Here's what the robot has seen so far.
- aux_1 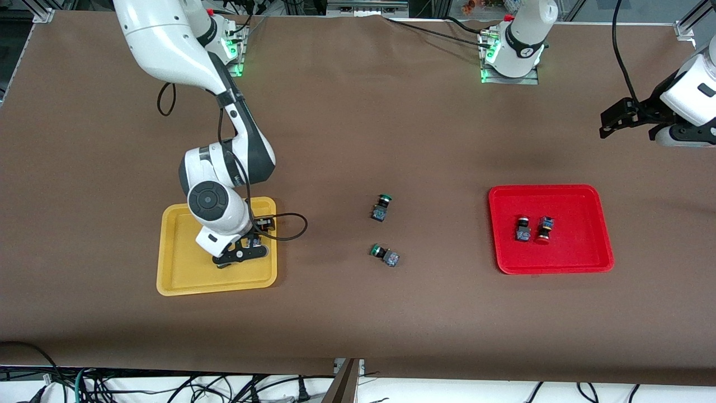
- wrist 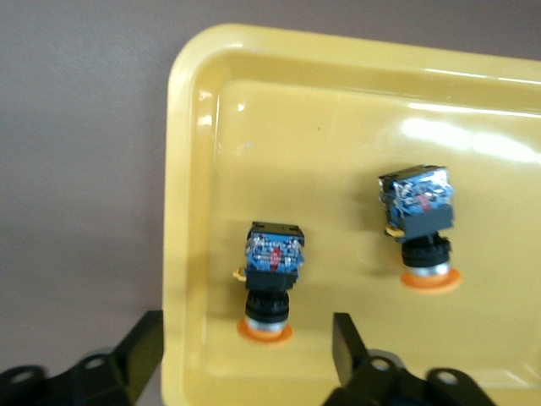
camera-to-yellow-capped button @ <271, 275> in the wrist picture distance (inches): 8
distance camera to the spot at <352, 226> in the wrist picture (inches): 9
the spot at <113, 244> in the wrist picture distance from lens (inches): 9
